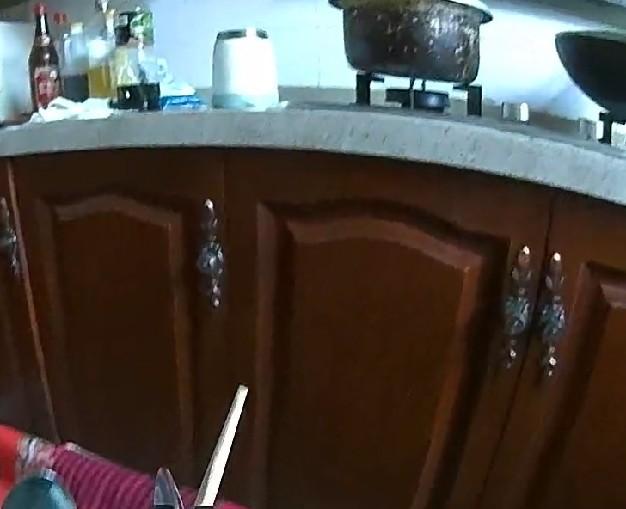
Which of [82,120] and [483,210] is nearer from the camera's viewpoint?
[483,210]

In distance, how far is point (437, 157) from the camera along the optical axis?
1.877 ft

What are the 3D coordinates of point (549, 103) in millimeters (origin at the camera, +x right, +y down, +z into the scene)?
(510, -339, 1020)

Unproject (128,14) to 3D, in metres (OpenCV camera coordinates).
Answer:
(-0.297, -0.457, 0.865)

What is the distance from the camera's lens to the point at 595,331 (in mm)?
570

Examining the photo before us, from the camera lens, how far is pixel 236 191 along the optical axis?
0.680m

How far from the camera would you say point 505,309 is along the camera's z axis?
60.5 cm

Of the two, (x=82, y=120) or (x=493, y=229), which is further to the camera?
(x=82, y=120)

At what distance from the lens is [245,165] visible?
0.665 m

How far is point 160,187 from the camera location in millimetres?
714

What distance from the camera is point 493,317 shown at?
615 mm

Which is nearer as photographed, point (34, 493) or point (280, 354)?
point (34, 493)

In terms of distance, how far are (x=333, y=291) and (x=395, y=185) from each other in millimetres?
161

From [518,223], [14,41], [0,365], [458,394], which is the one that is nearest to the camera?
[518,223]

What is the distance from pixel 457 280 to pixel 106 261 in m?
0.519

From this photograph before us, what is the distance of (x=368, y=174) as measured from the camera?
0.619 meters

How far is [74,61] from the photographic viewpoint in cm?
105.4

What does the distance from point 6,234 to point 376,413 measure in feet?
2.254

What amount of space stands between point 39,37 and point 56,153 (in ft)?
1.628

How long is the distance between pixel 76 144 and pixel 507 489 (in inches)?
30.92

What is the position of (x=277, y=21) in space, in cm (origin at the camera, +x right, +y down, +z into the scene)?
(-4.9, -54.5, 115.7)

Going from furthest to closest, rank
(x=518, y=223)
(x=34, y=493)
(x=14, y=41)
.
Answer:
(x=14, y=41) → (x=518, y=223) → (x=34, y=493)

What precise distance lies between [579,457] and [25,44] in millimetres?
1493
